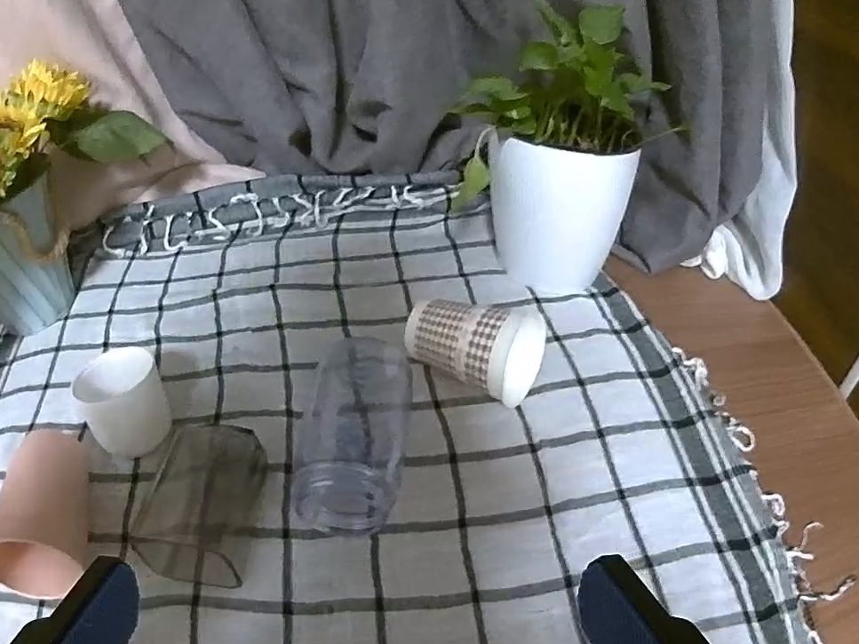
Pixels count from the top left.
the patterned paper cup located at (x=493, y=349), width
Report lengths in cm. 5.9
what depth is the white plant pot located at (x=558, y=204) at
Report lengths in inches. 16.7
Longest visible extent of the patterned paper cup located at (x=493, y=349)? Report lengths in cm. 10.7
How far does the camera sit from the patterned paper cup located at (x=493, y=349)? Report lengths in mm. 377
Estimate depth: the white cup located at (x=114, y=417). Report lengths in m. 0.368
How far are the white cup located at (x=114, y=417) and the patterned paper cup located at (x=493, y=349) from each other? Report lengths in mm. 276
